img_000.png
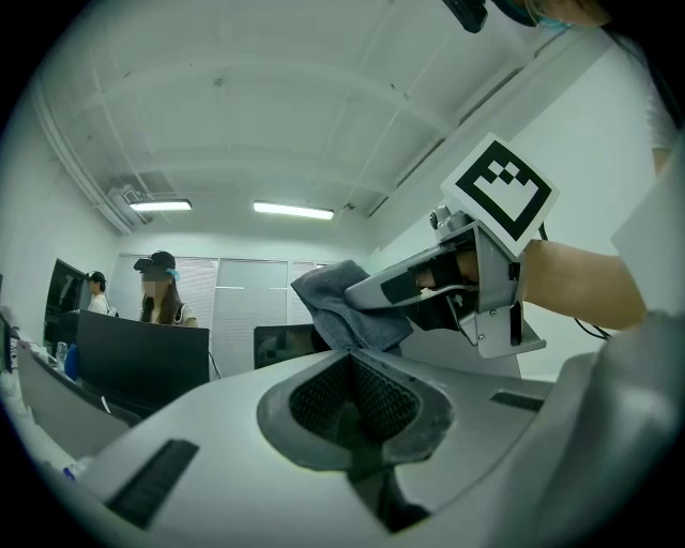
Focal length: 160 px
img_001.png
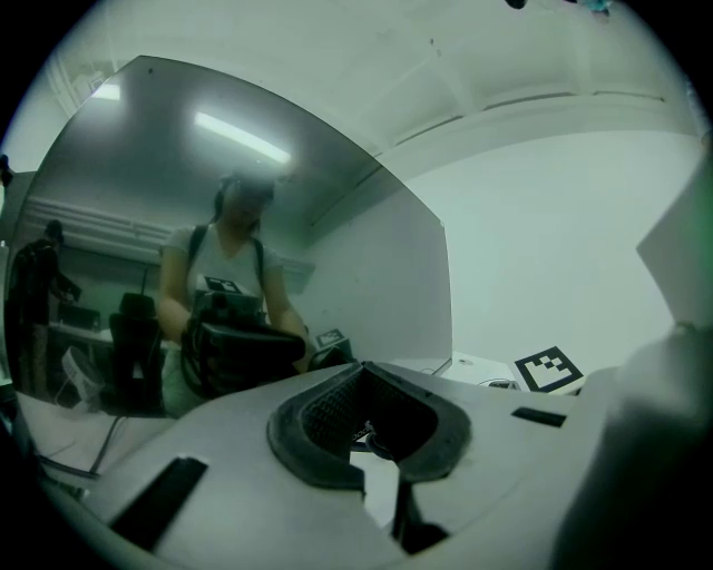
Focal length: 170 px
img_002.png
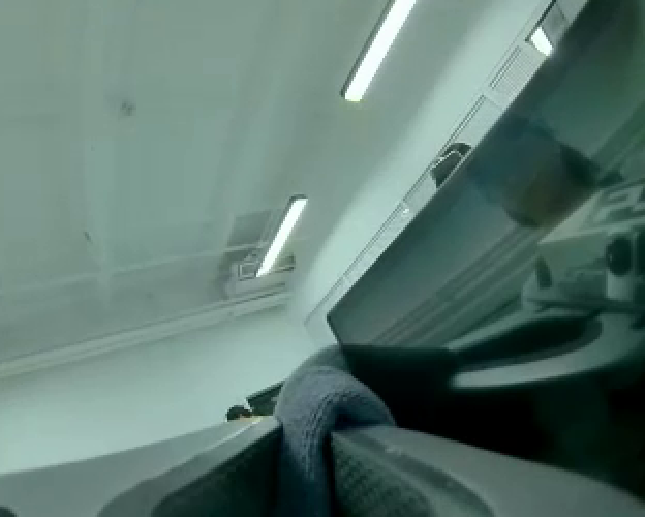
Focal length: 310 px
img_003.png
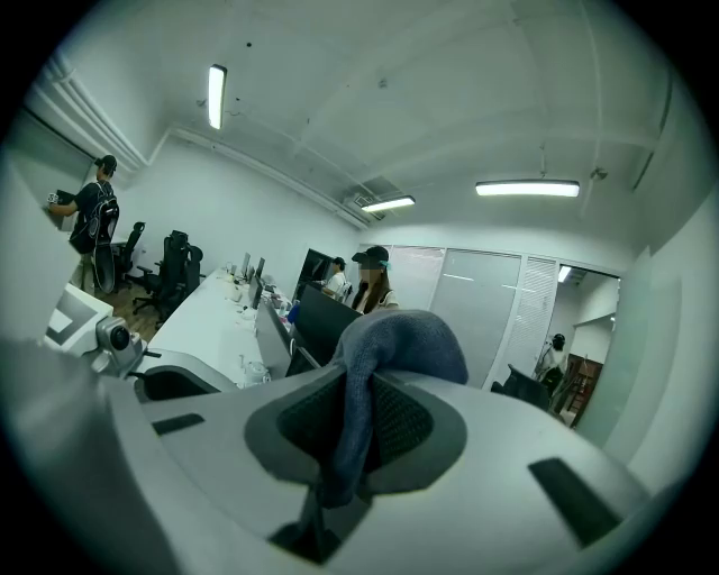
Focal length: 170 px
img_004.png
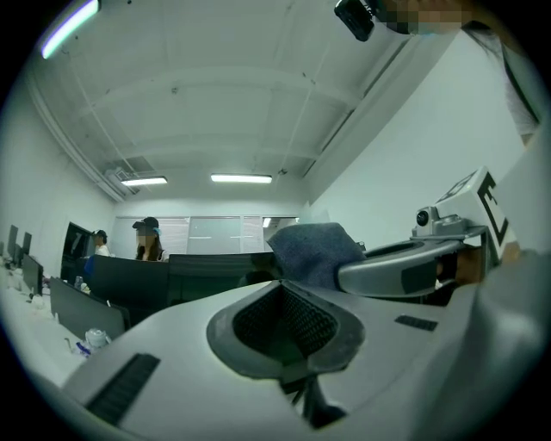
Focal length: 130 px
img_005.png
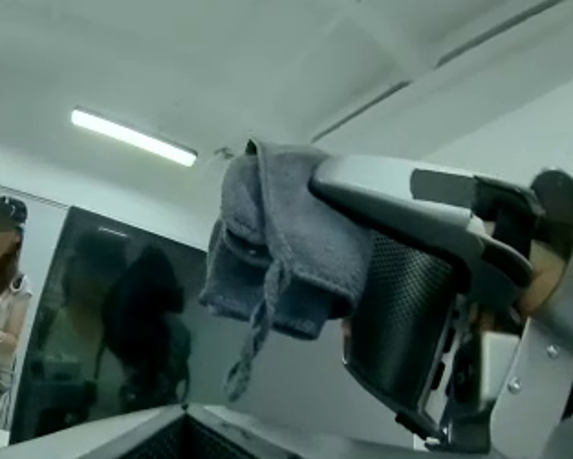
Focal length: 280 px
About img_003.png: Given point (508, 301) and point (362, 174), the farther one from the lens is point (362, 174).
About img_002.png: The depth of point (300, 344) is 4.5 m.
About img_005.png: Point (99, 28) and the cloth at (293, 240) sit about 3.0 m from each other.
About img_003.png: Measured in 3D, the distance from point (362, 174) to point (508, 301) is 3.4 m.
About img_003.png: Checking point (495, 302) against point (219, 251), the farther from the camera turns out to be point (219, 251).
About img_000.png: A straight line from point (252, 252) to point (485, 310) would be 3.1 m long.
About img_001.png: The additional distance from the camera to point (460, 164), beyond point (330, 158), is 1.3 m.
